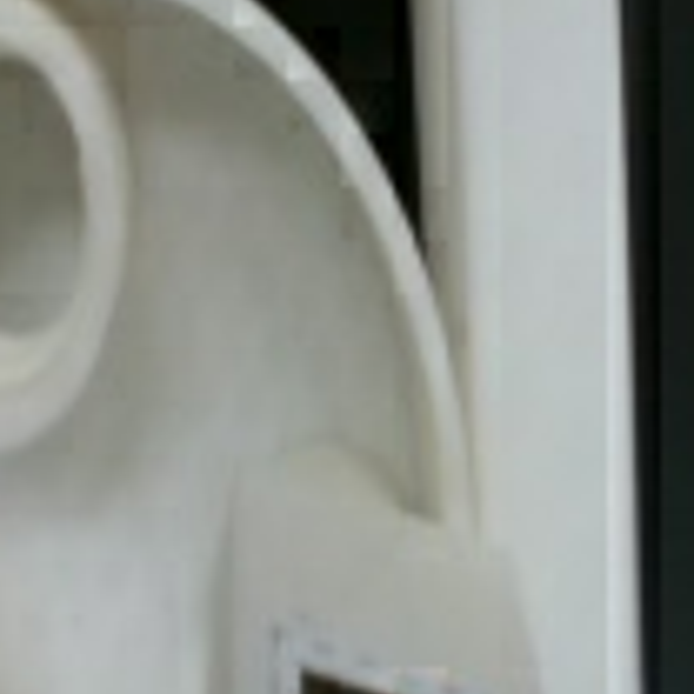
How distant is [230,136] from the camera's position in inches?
5.75

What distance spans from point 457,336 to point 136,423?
4.7 cm

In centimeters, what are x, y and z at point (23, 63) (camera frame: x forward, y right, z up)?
(14.3, -4.4, 2.2)

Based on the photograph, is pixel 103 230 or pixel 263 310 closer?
pixel 103 230

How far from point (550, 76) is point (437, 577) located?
3.7cm

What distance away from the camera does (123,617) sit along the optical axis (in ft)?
0.503

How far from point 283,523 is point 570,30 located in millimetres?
49

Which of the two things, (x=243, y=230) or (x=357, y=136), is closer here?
(x=357, y=136)

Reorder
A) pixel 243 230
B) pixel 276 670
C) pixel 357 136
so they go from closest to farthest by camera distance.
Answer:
pixel 276 670
pixel 357 136
pixel 243 230

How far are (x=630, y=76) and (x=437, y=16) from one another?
0.136ft

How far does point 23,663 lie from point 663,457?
0.328ft

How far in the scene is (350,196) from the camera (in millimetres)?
148

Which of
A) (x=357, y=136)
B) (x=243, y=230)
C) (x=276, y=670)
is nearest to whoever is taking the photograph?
(x=276, y=670)

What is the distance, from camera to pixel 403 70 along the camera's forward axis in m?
0.155

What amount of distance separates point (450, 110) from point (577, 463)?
3.0cm

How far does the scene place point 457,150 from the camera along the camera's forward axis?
0.132 metres

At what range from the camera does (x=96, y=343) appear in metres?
0.130

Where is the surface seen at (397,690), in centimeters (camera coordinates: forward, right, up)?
(11.0, 0.5, -2.0)

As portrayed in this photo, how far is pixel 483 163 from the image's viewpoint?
0.131 meters

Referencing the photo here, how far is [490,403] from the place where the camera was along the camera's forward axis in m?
0.135

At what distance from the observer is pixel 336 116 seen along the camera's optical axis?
12.6 centimetres

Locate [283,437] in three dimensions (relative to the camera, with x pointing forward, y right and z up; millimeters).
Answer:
(153, -9, -7)

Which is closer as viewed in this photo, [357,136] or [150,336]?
[357,136]
